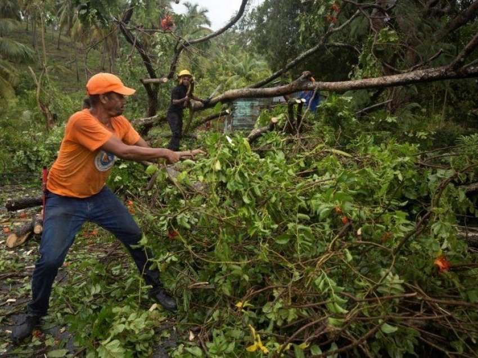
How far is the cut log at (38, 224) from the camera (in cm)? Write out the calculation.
Endpoints: (38, 216), (38, 234)
True size ≈ 20.7 cm
Apparent size = 234 - 216 = 18 px
Focal length ≈ 380 px
Depth = focal length × true size / apparent size = 380 × 20.7 / 18 = 437.0 cm
